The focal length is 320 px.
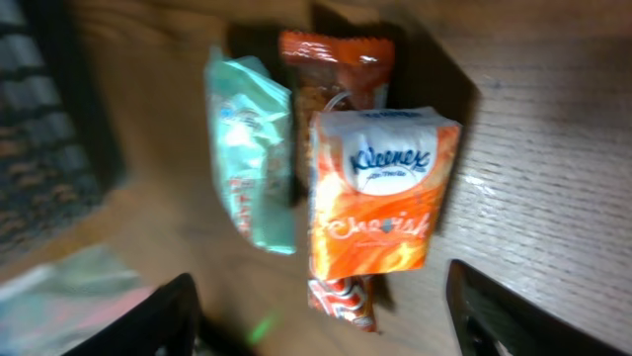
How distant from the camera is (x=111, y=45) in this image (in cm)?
29.5

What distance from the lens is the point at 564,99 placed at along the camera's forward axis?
0.106m

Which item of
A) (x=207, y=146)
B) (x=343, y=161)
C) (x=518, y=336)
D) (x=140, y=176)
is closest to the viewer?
(x=518, y=336)

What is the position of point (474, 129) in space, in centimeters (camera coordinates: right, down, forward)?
(6.4, -1.9, 12.8)

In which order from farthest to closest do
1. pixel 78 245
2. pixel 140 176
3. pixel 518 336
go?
pixel 78 245 > pixel 140 176 > pixel 518 336

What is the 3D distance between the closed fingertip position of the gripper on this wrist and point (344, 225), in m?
0.038

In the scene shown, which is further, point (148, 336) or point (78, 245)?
point (78, 245)

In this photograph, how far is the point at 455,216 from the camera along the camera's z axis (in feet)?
0.488

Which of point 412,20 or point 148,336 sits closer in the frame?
point 148,336

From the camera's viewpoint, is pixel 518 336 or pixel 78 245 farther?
pixel 78 245

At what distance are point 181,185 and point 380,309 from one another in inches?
8.92

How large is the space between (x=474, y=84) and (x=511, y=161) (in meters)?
0.033

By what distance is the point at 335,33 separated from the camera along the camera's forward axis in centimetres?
14.8

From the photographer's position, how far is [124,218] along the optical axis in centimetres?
52.0

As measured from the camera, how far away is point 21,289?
2.301 feet

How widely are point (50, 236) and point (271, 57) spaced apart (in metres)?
0.351

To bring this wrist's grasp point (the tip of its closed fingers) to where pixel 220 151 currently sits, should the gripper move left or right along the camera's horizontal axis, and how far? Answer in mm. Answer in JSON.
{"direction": "left", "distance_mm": 50}

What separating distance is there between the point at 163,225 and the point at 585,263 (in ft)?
1.381

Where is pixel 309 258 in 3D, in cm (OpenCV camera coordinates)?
(-0.3, 6.1, 23.8)

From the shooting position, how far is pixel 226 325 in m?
0.423

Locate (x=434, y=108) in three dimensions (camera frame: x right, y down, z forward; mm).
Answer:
(51, -29, 134)

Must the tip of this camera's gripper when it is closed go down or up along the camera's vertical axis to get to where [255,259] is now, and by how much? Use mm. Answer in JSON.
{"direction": "down", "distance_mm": 41}

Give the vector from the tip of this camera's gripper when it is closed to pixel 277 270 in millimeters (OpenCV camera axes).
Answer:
(-30, 45, 179)

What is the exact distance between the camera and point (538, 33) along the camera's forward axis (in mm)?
103

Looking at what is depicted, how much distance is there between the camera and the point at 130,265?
0.645 meters

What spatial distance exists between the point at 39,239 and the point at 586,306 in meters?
0.460

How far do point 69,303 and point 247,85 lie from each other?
0.930 m
